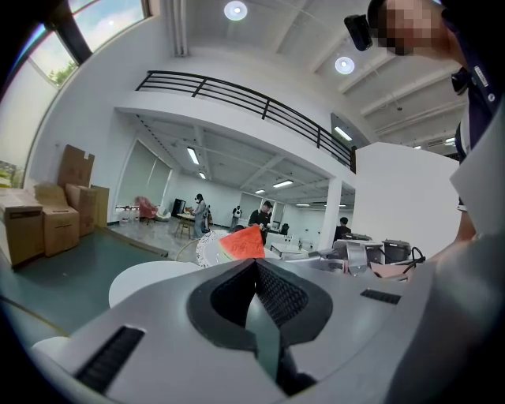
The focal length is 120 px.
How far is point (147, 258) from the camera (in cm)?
128.5
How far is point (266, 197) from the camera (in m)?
5.413
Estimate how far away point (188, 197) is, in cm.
488.1
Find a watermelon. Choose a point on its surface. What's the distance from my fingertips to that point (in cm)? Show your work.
Where the fingertips would meet: pixel (261, 256), depth ≈ 11.0 cm
Watermelon: pixel (242, 245), depth ≈ 16.9 cm
Ahead = object depth - fingertip depth = 16.9 - 11.0 = 5.9 cm
Right of the fingertips ≈ -2.4 cm
Down from the fingertips ≈ 1.1 cm
Distance = sqrt(ahead^2 + right^2 + down^2) = sqrt(5.9^2 + (-2.4)^2 + 1.1^2) = 6.5 cm
